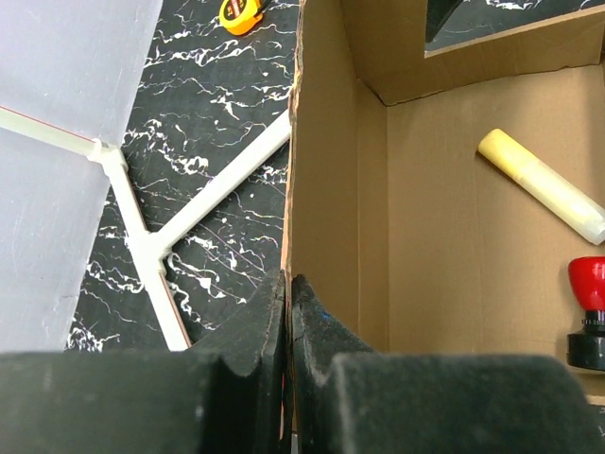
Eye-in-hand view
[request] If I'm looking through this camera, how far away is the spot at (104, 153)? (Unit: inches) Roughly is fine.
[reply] 24 inches
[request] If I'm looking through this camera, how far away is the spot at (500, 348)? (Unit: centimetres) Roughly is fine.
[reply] 32 centimetres
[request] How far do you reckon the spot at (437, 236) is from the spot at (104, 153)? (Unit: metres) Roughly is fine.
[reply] 0.49 metres
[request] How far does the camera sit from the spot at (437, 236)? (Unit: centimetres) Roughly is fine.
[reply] 36 centimetres
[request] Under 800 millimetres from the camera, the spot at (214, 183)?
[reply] Yep
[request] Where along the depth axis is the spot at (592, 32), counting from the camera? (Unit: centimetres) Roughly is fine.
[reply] 30 centimetres
